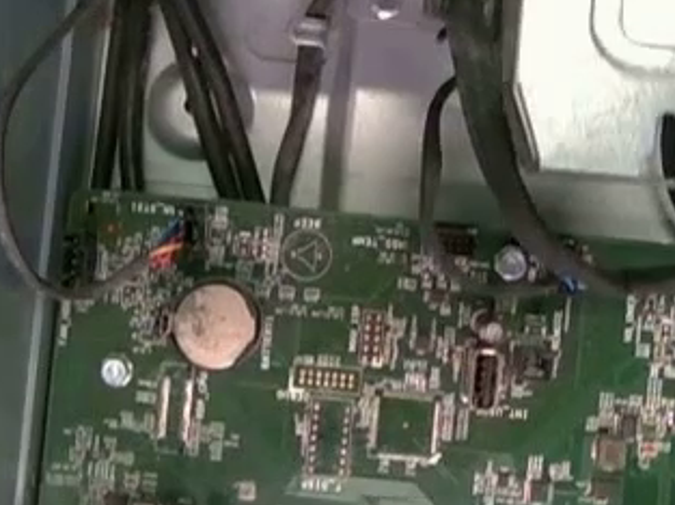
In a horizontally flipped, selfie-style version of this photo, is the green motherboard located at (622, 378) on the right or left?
left
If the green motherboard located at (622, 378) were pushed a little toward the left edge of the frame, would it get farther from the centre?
no
